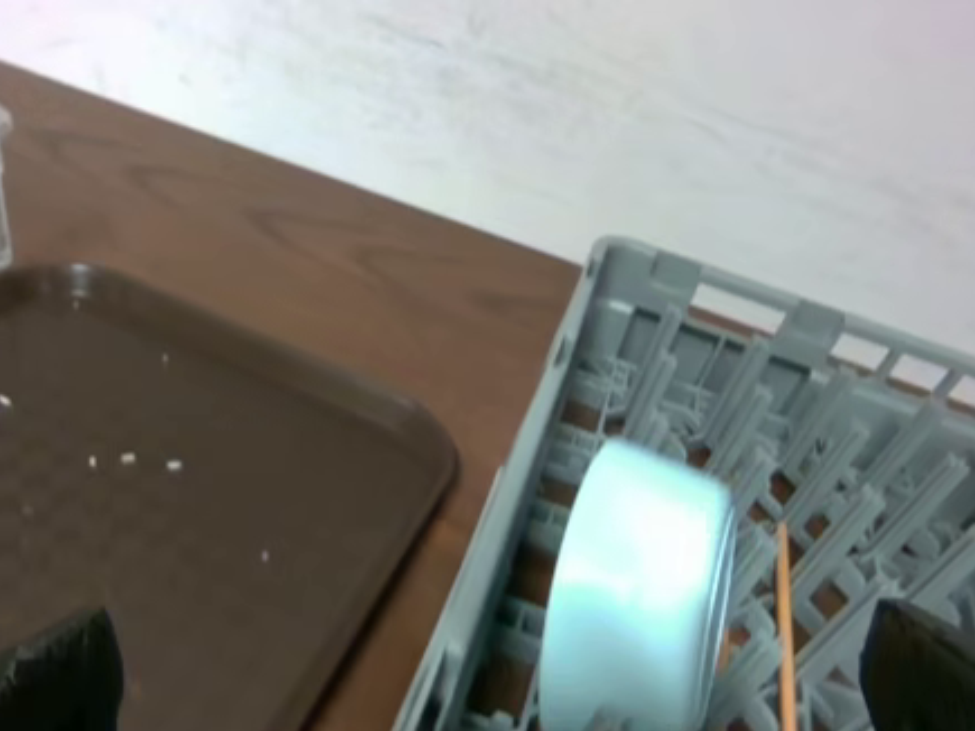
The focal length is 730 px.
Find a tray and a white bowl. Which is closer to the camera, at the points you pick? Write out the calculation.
Tray: at (68, 449), depth ≈ 36.4 cm
White bowl: at (637, 608), depth ≈ 22.6 cm
Comparison: 22.6 < 36.4
Answer: white bowl
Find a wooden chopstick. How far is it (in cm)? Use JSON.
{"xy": [781, 572], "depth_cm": 38.6}
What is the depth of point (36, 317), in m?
0.43
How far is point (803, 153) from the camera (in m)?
0.54
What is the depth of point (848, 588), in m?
0.39
